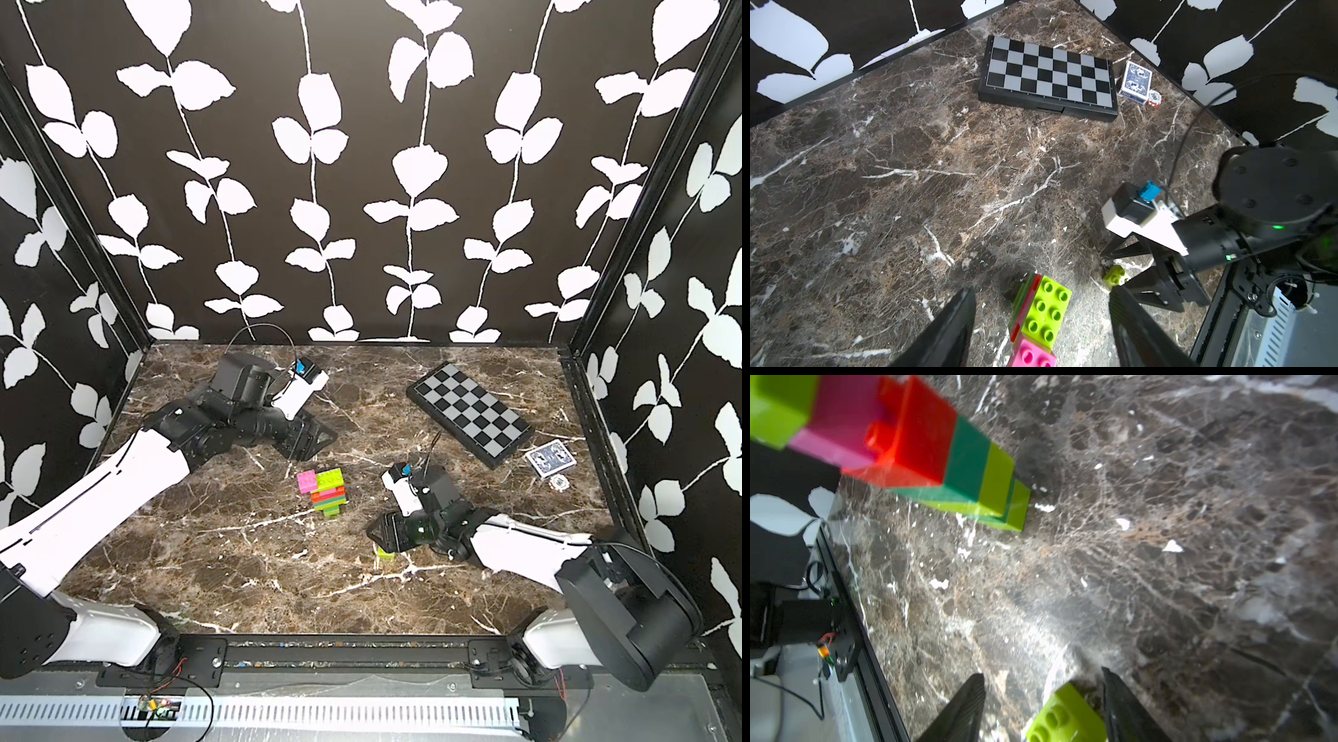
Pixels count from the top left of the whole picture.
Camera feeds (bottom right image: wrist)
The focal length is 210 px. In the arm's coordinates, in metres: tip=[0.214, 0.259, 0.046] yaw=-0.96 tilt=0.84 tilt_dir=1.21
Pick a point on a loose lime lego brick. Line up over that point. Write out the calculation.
Loose lime lego brick: at (1066, 719)
Spot straight below the gripper: (1074, 663)
Offset right in the picture ≈ 0.002 m
Offset up in the picture ≈ -0.021 m
Picture right, in the arm's axes = (cos(yaw), sin(yaw)) = (cos(-0.96), sin(-0.96)) = (0.574, -0.819)
Picture up, in the arm's axes = (-sin(yaw), cos(yaw)) = (0.819, 0.574)
Move = offset right * picture right + offset up * picture up = 0.002 * (0.574, -0.819) + (-0.021) * (0.819, 0.574) = (-0.016, -0.014) m
Target = tip + move = (0.214, 0.259) + (-0.016, -0.014) = (0.198, 0.245) m
Length of the move = sqrt((-0.016)^2 + (-0.014)^2) = 0.021 m
Lined up before the move (within 0.02 m)? 0.021 >= 0.02, so no
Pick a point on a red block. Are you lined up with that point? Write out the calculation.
Red block: at (927, 448)
Spot straight below the gripper: (1074, 663)
Offset right in the picture ≈ -0.023 m
Offset up in the picture ≈ 0.088 m
Picture right, in the arm's axes = (cos(yaw), sin(yaw)) = (cos(-0.96), sin(-0.96)) = (0.574, -0.819)
Picture up, in the arm's axes = (-sin(yaw), cos(yaw)) = (0.819, 0.574)
Move = offset right * picture right + offset up * picture up = -0.023 * (0.574, -0.819) + 0.088 * (0.819, 0.574) = (0.059, 0.069) m
Target = tip + move = (0.214, 0.259) + (0.059, 0.069) = (0.273, 0.328) m
Length of the move = sqrt(0.059^2 + 0.069^2) = 0.091 m
Lined up (within 0.02 m)? 0.091 >= 0.02, so no
